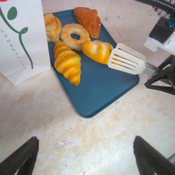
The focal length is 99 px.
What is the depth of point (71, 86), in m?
0.305
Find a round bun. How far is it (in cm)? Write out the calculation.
Position in the image: (52, 26)
Edges: (51, 13), (55, 40)
Apparent size = √((55 - 51)² + (40 - 13)²) = 27 px
Actual size ≈ 8.6 cm
Depth = focal length · actual size / apparent size = 99 · 8.6 / 27 = 31.5 cm
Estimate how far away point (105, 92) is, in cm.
32.6
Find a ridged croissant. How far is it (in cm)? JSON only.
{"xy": [67, 63], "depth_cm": 27.7}
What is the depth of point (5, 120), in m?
0.240
